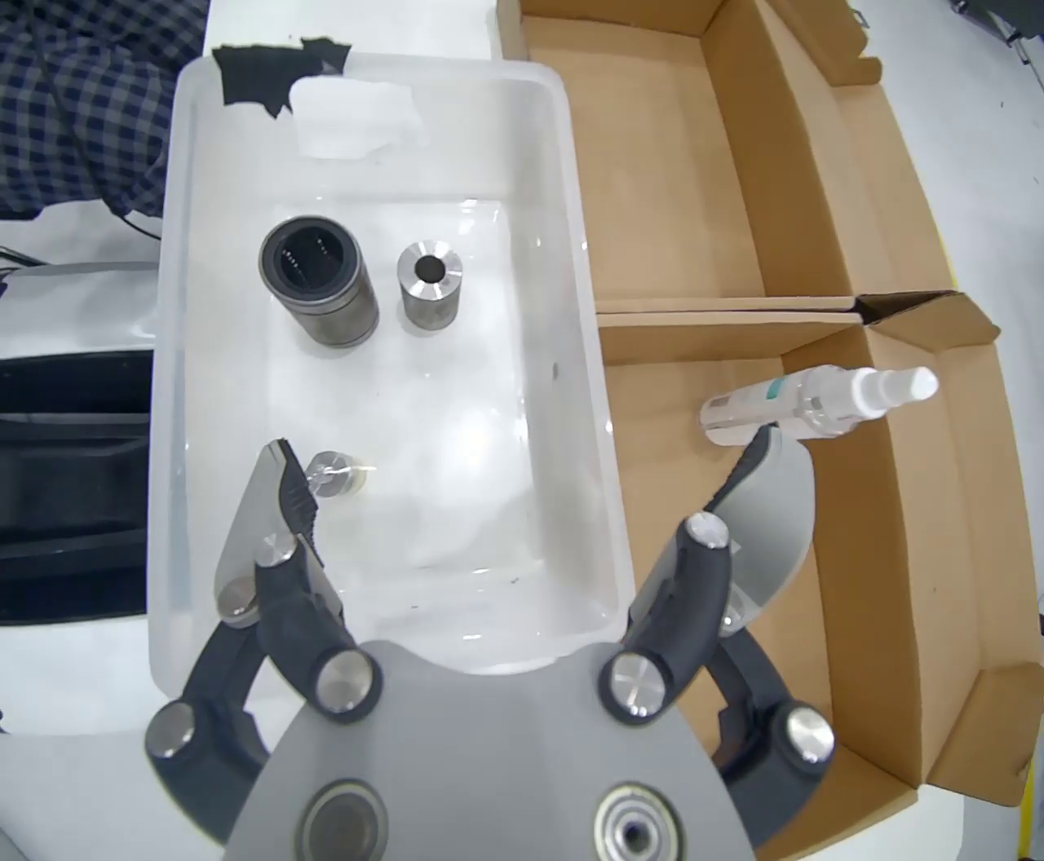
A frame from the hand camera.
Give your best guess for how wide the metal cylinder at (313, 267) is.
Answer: That'd be about 4.8 cm.
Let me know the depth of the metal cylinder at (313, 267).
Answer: Roughly 23.0 cm.
